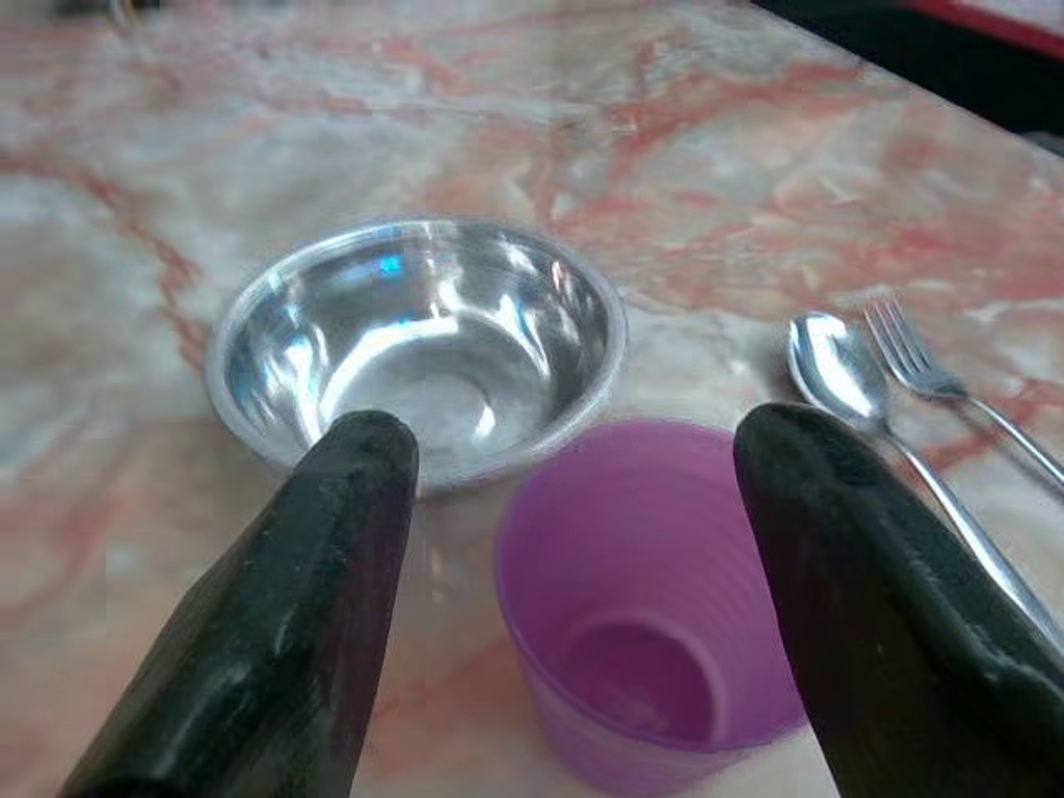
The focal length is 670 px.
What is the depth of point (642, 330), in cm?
31.6
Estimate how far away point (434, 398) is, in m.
0.271
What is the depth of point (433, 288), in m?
0.287
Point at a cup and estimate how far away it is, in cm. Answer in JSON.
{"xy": [642, 649], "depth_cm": 20.0}
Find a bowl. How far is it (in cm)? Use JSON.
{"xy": [424, 341], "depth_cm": 28.5}
